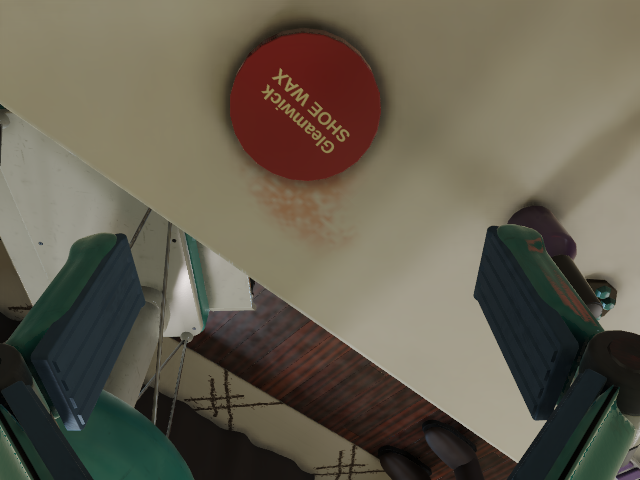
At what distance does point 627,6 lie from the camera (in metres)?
0.208

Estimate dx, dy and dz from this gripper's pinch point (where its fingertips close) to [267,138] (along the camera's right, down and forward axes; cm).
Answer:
(-2.2, -5.5, 9.2)

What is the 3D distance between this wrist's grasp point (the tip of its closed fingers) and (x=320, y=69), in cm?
11.0

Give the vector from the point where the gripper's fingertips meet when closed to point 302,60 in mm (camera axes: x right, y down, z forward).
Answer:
(-4, -85, 72)

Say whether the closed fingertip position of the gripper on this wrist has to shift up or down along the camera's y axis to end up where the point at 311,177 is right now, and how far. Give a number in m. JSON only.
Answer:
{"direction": "up", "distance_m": 0.038}

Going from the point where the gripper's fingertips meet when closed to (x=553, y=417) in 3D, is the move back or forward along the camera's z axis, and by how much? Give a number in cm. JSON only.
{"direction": "back", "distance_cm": 5.6}

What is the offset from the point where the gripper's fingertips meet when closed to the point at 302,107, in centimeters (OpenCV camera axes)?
(-0.5, -6.7, 8.4)

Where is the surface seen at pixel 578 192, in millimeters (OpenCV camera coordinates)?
(139, -26, 259)

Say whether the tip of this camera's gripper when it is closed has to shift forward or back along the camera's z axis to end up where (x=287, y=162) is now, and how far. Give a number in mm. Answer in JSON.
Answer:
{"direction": "forward", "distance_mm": 99}

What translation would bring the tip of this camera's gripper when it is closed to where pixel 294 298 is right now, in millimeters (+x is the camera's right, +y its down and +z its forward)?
(-13, 30, 163)

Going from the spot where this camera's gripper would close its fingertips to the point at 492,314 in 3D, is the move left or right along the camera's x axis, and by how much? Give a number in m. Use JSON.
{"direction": "right", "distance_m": 0.049}

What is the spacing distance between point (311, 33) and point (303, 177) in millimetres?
67

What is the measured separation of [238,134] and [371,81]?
2.60 inches

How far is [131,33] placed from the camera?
0.211 meters

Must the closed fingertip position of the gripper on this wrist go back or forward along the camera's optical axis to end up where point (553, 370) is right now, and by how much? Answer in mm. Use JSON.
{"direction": "back", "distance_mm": 39}

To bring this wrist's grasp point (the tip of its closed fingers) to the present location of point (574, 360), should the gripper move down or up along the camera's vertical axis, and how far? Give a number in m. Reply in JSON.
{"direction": "down", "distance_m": 0.019}

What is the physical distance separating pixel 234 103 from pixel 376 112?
0.214 feet

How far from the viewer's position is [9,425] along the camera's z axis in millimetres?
81

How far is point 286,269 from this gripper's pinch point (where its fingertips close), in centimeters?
15.1

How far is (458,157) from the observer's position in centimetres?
24.7
